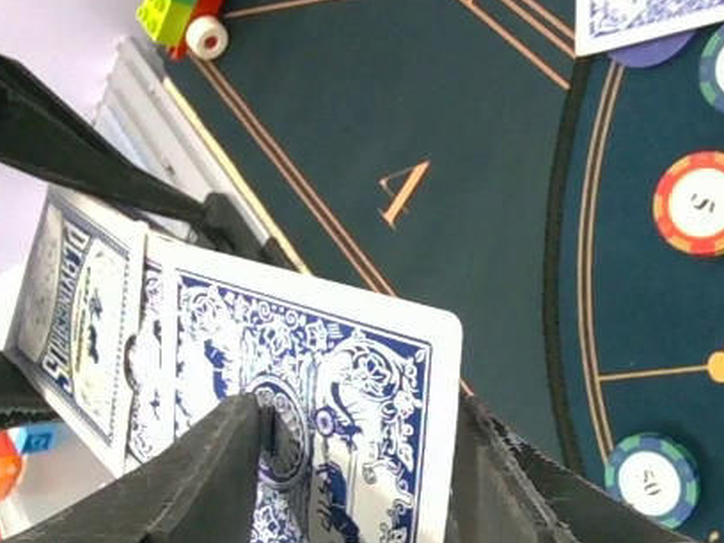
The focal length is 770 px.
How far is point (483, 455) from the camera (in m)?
0.11
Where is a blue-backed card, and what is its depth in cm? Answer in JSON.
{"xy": [82, 284], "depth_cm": 20.7}
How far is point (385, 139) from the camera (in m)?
0.45
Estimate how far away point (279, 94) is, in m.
0.52
